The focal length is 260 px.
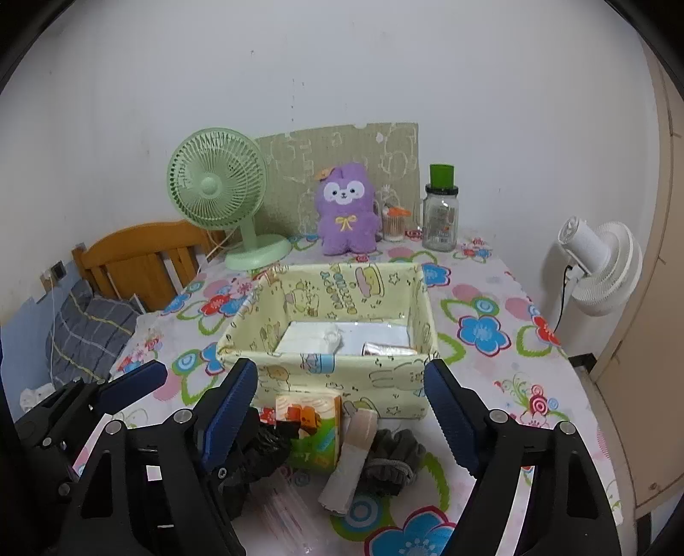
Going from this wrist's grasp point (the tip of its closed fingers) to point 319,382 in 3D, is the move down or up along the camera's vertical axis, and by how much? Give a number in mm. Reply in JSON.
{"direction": "down", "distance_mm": 41}

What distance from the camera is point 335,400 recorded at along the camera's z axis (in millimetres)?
211

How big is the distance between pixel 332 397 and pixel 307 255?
1.424 feet

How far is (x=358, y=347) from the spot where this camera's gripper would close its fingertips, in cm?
20.3

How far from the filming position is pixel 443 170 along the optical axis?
18.06 inches

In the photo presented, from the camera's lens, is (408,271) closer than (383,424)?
No

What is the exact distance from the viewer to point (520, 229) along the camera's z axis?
0.623 metres

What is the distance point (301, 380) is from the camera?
22.0cm

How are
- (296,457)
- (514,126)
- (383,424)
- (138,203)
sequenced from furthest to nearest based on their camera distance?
(138,203) > (514,126) > (383,424) > (296,457)

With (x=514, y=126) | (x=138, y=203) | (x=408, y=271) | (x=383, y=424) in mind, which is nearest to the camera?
(x=383, y=424)

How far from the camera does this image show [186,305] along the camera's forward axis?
1.564 feet

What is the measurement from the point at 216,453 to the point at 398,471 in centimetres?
16.2

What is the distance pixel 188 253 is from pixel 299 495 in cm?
79.2

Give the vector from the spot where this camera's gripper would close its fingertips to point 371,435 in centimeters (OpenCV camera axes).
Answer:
(2.5, 8.2, 6.7)

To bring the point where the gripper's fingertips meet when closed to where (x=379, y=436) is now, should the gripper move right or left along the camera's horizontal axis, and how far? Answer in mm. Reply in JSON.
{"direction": "right", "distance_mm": 34}

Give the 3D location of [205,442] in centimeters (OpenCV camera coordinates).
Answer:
(-4.1, 4.6, 6.4)

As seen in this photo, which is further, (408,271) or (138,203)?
(138,203)

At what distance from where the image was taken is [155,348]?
369 millimetres

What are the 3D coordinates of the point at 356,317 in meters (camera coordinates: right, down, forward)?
(0.022, 0.034, 0.353)

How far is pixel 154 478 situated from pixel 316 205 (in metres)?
0.598

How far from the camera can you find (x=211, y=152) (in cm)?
39.5

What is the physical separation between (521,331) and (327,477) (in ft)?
1.054

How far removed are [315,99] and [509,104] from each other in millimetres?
501

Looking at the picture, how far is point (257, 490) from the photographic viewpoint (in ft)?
0.575

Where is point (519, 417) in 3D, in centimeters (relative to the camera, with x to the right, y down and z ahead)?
(19.5, 13.5, 21.3)

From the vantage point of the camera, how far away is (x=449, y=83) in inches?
17.49
